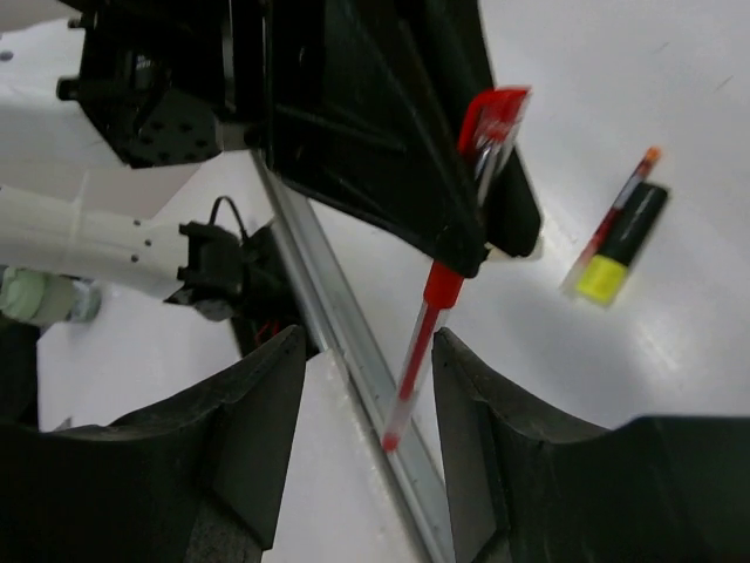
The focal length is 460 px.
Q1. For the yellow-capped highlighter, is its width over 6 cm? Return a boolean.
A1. false

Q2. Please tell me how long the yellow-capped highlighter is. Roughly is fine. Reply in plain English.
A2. I'd put the yellow-capped highlighter at 10 cm.

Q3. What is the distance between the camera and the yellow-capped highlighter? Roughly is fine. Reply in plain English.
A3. Somewhere near 37 cm.

